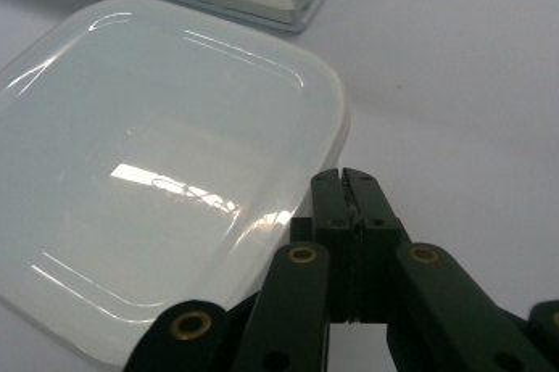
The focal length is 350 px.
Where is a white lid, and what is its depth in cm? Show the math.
Position in the image: (160, 124)
Edge pixels: (34, 318), (221, 21)
Span in the image = √((221 − 34)² + (318 − 21)²) = 351 px
True span ≈ 18.4 cm
Depth = focal length × true span ÷ span in the image = 350 × 18.4 ÷ 351 = 18.3 cm
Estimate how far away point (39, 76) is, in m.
0.214
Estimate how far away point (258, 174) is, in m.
0.180
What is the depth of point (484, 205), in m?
0.164
